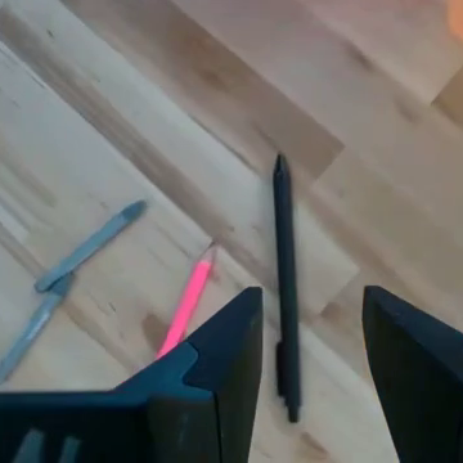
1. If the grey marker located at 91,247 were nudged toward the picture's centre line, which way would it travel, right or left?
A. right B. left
A
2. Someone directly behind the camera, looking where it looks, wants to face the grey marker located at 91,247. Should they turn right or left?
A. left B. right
A
